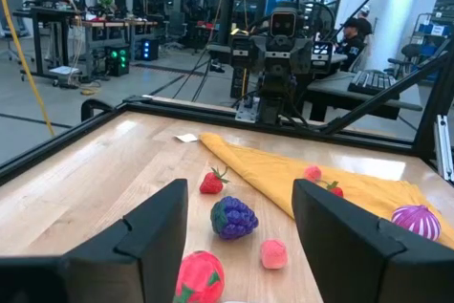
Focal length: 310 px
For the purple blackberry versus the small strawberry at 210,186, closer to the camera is the purple blackberry.
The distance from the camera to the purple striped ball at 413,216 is 394 mm.
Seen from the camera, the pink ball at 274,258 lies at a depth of 331 mm.
